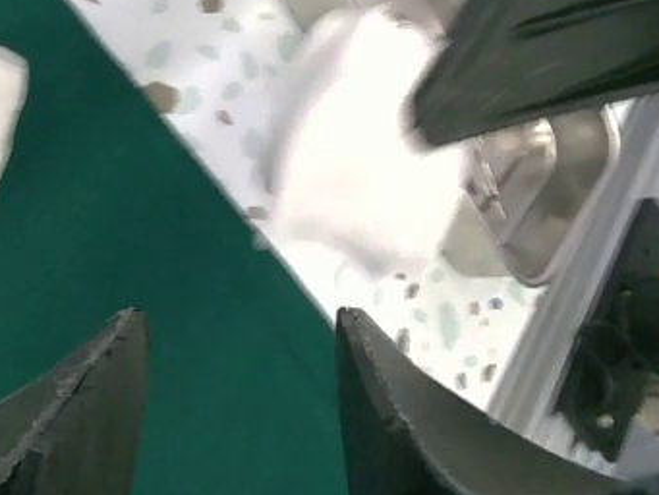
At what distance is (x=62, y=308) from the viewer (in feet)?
0.972

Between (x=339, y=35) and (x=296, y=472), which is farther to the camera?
(x=296, y=472)

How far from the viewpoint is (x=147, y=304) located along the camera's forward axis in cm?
32.0

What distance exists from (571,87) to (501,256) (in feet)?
0.736

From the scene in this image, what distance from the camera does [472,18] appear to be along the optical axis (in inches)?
7.38

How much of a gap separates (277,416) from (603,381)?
0.262 metres

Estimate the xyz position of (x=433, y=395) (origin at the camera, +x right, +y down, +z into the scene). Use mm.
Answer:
(13, 19, 100)

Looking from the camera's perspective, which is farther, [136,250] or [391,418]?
[136,250]

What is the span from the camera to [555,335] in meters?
0.512

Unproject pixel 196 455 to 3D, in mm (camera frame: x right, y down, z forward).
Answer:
(-58, 90, 330)

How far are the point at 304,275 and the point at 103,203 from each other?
112mm

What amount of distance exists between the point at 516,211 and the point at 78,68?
295 mm

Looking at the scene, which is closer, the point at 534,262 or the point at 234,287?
the point at 234,287

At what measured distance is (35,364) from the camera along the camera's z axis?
28.8 centimetres

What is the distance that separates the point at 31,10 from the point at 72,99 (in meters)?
0.039

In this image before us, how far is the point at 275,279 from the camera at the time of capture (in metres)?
0.365

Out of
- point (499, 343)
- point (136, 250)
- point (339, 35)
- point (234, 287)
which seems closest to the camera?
point (339, 35)

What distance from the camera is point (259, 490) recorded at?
350 mm

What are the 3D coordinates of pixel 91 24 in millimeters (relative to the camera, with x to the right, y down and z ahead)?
(-103, -97, 314)

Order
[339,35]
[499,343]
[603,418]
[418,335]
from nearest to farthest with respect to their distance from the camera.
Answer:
[339,35] → [418,335] → [499,343] → [603,418]

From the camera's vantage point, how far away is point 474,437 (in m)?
0.086

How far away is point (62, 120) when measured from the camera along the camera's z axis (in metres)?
0.301
